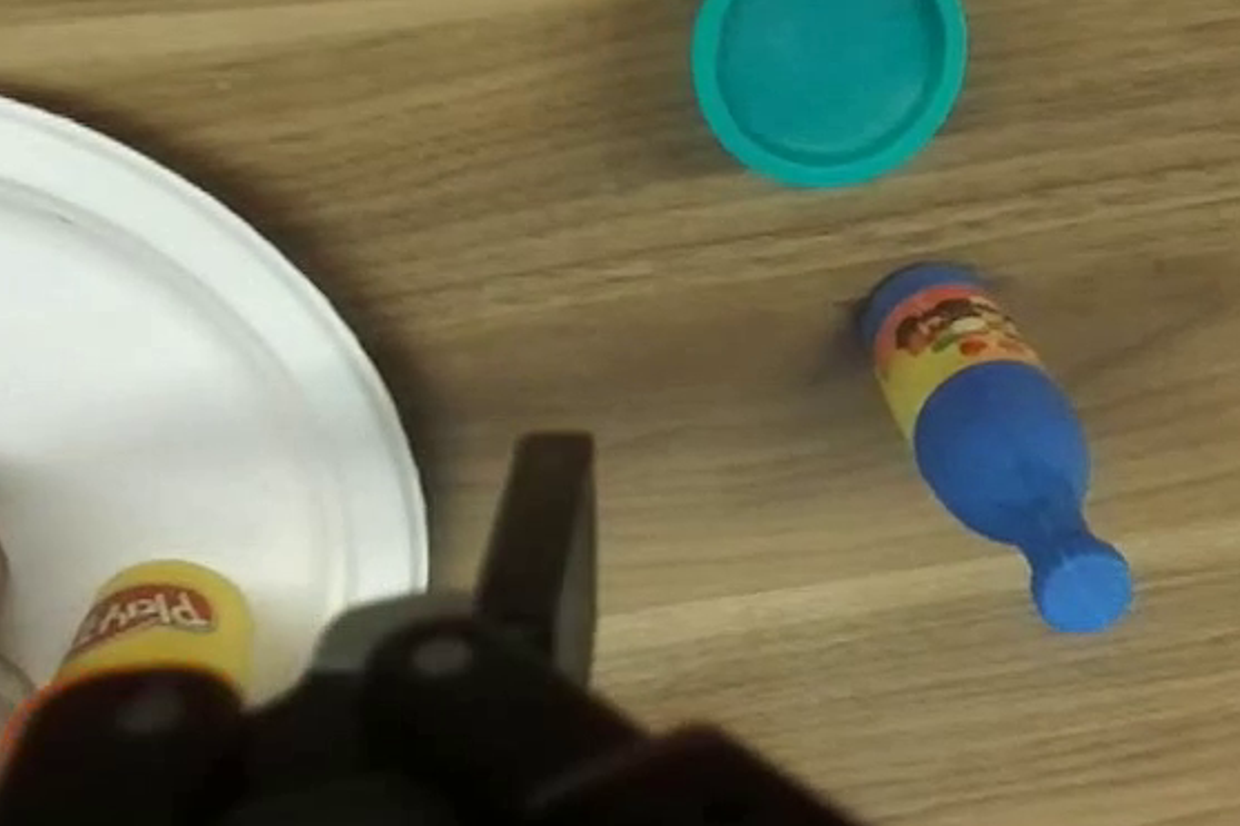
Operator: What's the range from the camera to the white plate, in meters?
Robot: Estimated at 0.341 metres.
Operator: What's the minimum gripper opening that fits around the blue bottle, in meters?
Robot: 0.032 metres wide.
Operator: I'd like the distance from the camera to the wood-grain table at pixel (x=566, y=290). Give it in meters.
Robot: Its depth is about 0.366 metres.
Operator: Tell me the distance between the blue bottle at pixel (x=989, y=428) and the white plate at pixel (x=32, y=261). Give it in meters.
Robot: Roughly 0.200 metres.
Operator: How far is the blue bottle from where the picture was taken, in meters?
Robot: Estimated at 0.313 metres.
